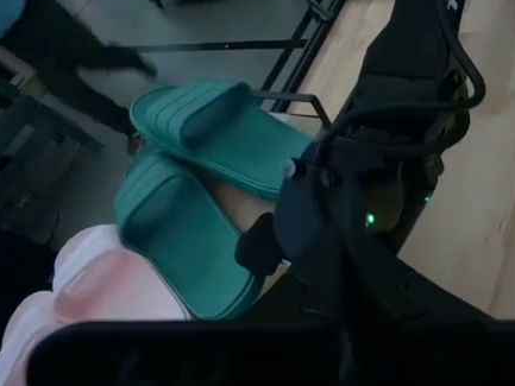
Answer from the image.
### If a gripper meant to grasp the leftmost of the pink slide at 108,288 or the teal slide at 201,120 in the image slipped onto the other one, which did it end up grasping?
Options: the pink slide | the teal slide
the teal slide

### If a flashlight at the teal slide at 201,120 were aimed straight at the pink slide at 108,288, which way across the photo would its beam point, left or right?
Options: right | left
left

